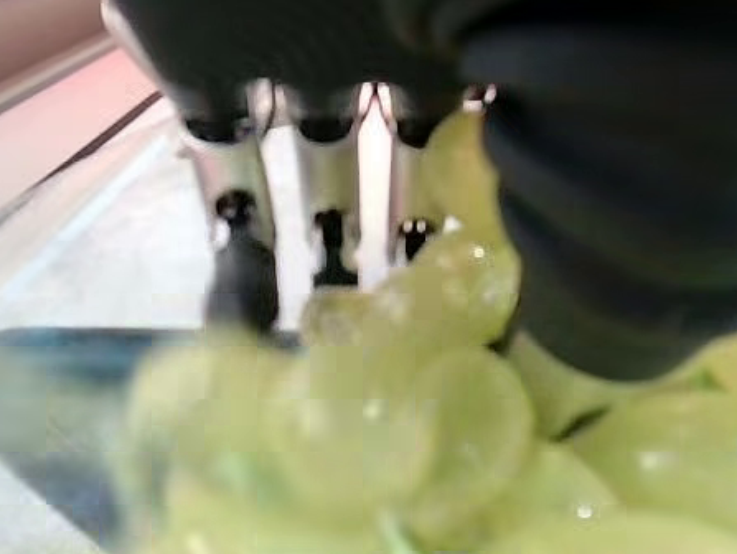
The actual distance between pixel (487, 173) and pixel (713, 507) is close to 6.3 cm.
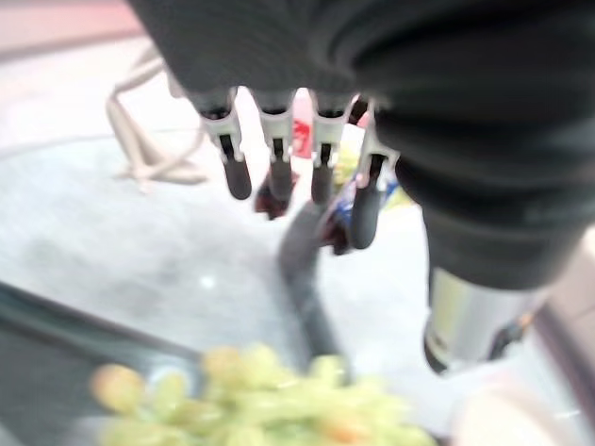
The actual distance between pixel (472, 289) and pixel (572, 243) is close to 2.2 cm.
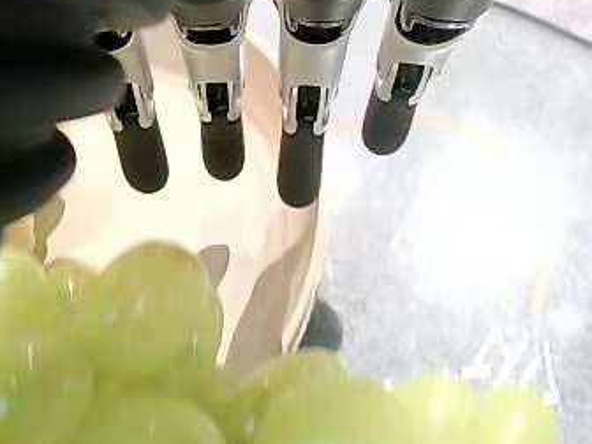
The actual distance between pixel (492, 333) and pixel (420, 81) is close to 46.0 cm.
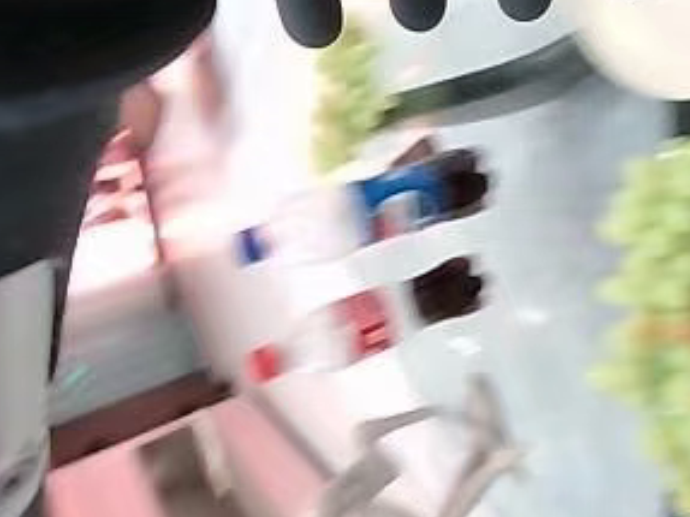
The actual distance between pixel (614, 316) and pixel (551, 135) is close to 14.4 cm.
